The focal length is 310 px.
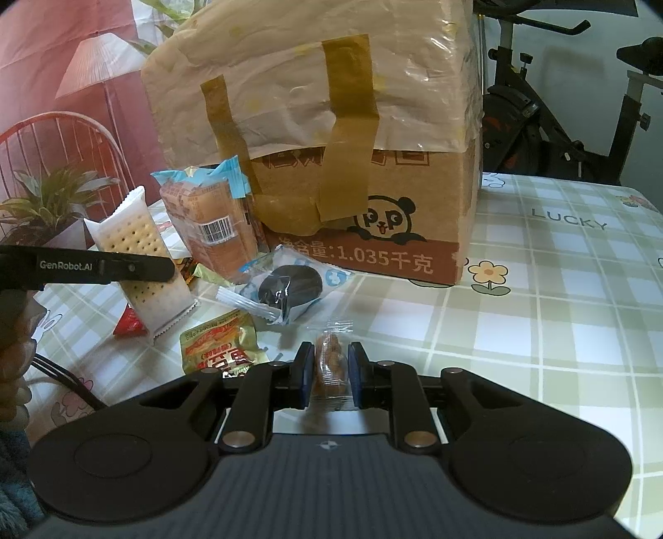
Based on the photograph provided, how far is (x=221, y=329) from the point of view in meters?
0.203

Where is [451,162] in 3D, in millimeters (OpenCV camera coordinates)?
(67, -61, 152)

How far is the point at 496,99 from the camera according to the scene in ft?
3.228

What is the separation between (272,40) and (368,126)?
8.5 cm

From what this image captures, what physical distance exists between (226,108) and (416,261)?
6.94 inches

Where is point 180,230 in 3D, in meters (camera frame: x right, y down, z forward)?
(-0.124, -0.036, 0.236)

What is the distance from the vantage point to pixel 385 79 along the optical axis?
13.9cm

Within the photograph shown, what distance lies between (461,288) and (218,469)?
0.192 metres

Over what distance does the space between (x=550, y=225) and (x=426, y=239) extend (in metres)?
0.165

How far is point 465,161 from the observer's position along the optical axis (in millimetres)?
155

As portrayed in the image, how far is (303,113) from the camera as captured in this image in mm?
175

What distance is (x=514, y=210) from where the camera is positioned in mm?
277

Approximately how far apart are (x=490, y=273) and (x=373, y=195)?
10.4 cm

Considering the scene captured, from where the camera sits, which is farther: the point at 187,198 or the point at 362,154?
the point at 187,198

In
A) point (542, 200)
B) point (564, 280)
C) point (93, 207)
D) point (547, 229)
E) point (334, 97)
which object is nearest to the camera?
point (334, 97)

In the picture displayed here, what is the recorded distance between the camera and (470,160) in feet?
0.555

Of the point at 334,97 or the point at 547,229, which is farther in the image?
the point at 547,229

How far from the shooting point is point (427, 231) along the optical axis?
7.29 inches

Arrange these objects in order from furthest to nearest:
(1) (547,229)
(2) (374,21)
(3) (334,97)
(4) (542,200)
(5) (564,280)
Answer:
(4) (542,200), (1) (547,229), (5) (564,280), (3) (334,97), (2) (374,21)

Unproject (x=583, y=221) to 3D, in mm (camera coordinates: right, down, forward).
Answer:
(264, -55, 236)

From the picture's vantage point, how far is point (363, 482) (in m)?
0.044

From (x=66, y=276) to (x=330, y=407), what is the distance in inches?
6.43

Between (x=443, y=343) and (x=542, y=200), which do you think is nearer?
(x=443, y=343)
